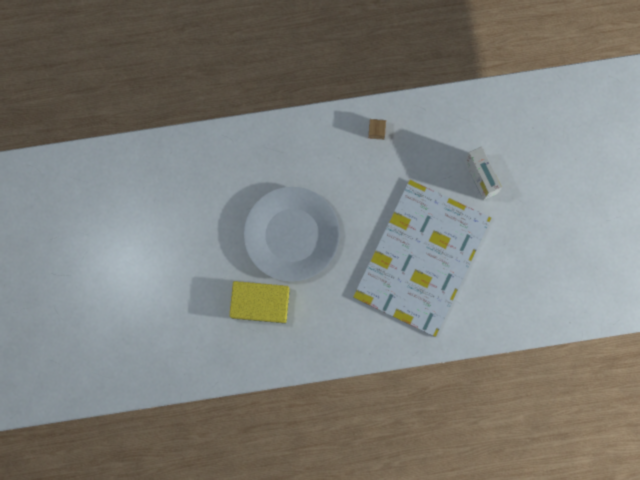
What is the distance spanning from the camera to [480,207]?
191.7 cm

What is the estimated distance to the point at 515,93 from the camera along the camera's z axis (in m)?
1.949

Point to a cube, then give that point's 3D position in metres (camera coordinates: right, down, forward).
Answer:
(377,129), at (0.106, -0.204, 1.911)

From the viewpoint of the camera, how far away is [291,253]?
190.5 cm

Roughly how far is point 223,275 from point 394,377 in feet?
2.498

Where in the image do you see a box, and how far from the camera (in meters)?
(482, 173), 1.857 meters

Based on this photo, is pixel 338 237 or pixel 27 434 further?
pixel 27 434

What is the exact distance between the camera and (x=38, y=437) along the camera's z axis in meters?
2.513

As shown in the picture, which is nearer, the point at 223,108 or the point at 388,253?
the point at 388,253

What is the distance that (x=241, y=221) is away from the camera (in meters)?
1.920

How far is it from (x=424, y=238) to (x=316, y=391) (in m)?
0.749

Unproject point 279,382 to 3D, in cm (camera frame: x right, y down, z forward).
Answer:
(-7.3, 25.7, 187.4)

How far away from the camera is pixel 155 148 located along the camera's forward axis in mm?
1944

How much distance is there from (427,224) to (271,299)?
1.041ft

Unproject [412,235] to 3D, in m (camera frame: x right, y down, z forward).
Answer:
(0.170, -0.008, 1.901)

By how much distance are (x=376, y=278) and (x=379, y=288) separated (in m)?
0.019

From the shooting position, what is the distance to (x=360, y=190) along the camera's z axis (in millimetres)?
1925

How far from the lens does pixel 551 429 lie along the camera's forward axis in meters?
2.496
